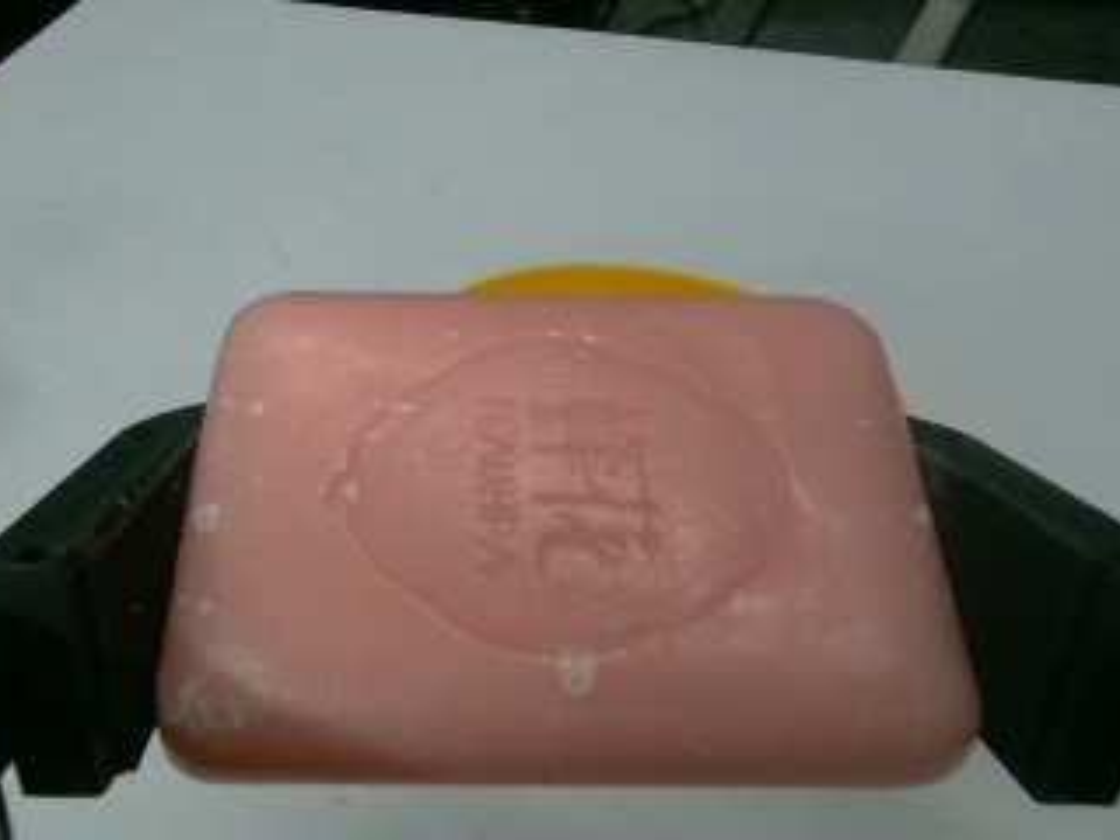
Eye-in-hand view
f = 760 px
Q1. Width of the pink soap bar near (561, 558) please. I need it in centimeters. Answer in JSON.
A1. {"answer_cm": 4.9}

Q2. How much does the pink soap bar near (561, 558) measure along its longest side in centimeters? Answer in JSON.
A2. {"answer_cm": 7.3}

Q3. The pink soap bar near (561, 558) is how far from the camera in centimeters? Answer in JSON.
A3. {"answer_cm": 7.1}

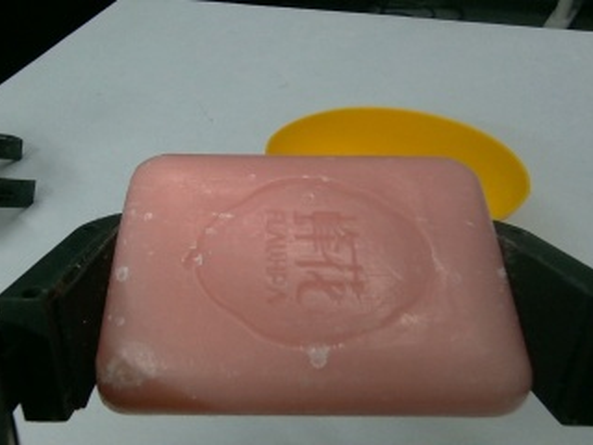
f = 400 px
Q4. The pink soap bar near (310, 293) is how far from the camera in centimeters? Answer in JSON.
A4. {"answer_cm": 7.1}

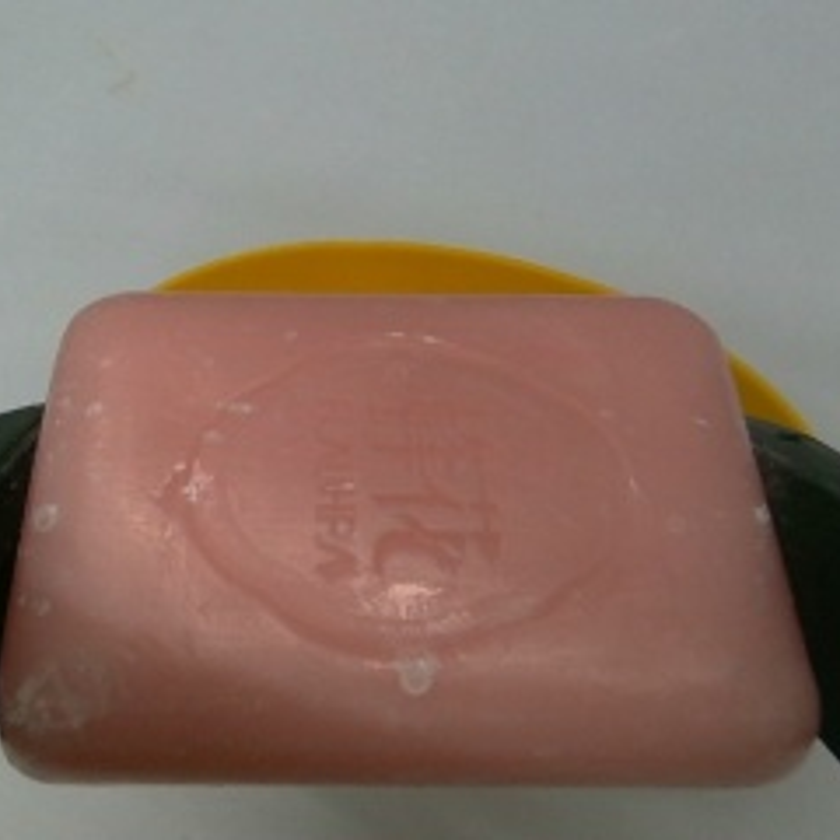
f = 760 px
Q5. The pink soap bar near (400, 554) is how far from the camera in centimeters? Answer in JSON.
A5. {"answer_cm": 7.1}

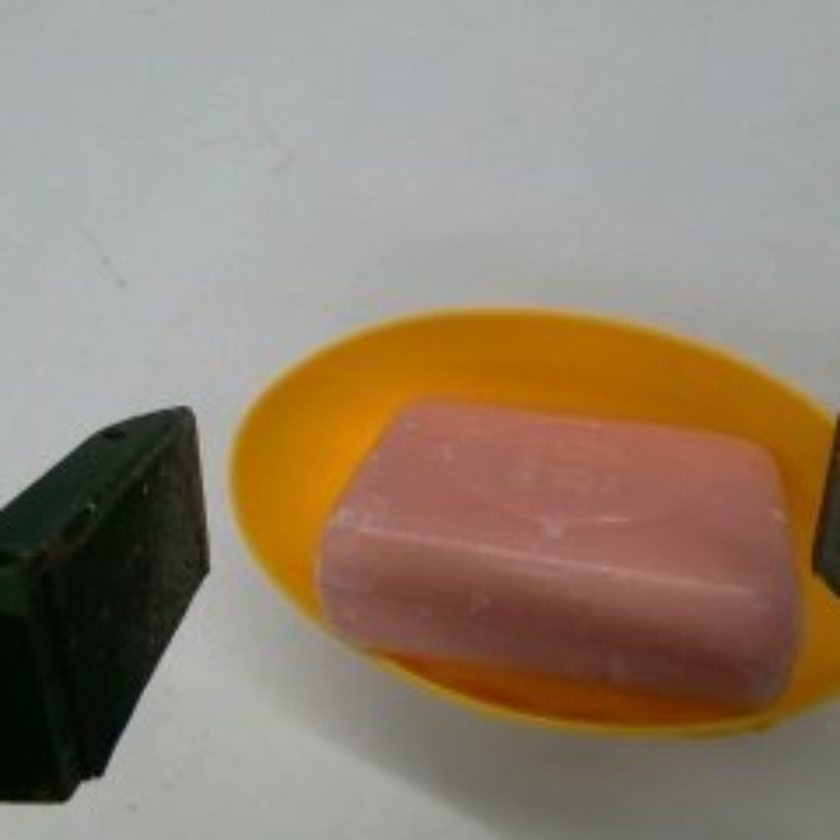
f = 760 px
Q6. The pink soap bar near (554, 544) is how far from the camera in centimeters? Answer in JSON.
A6. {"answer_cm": 11.8}

